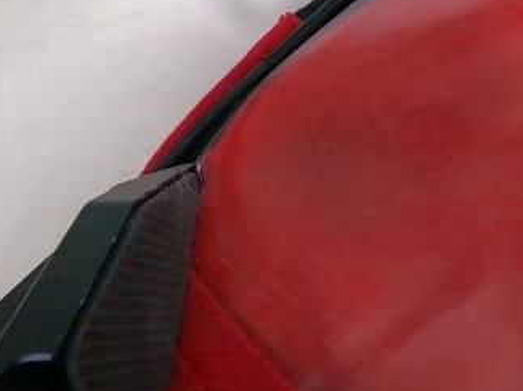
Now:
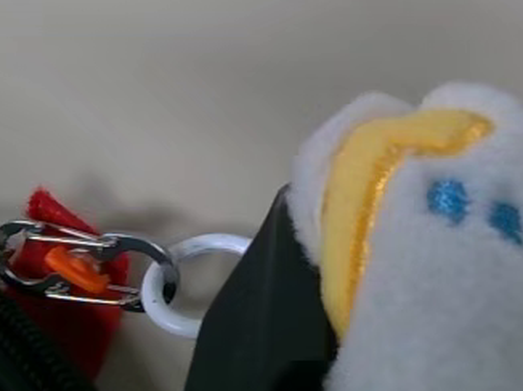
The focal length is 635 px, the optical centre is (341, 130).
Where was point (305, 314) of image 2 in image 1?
on the gripper
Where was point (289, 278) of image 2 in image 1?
on the gripper
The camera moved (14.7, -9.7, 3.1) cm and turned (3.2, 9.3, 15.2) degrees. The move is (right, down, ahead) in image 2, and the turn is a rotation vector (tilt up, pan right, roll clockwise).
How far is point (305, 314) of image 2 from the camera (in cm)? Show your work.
Same point in image 1: it moves with the camera, so can't triangulate
Depth by eye: about 6.6 cm
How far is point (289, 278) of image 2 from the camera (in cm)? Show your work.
Same point in image 1: it moves with the camera, so can't triangulate
Depth by eye: about 7.0 cm
